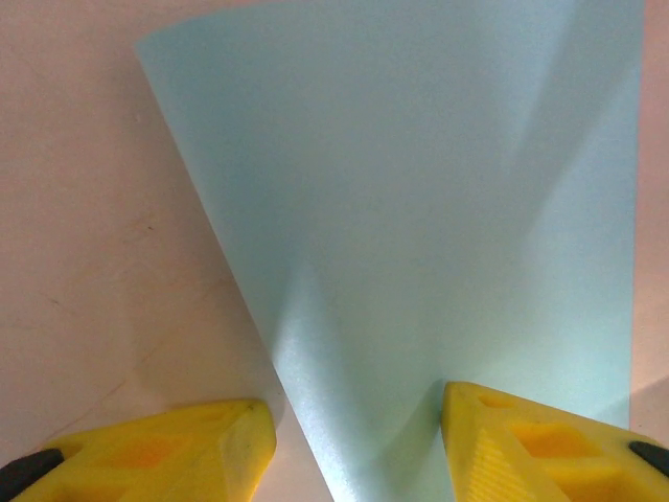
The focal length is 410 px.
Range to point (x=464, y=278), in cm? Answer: 9.0 centimeters.
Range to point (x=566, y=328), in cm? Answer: 10.6 centimeters.
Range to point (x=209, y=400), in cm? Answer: 8.4 centimeters.
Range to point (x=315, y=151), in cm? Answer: 7.2 centimeters.
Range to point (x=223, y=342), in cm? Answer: 8.1 centimeters.
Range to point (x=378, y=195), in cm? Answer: 7.9 centimeters.
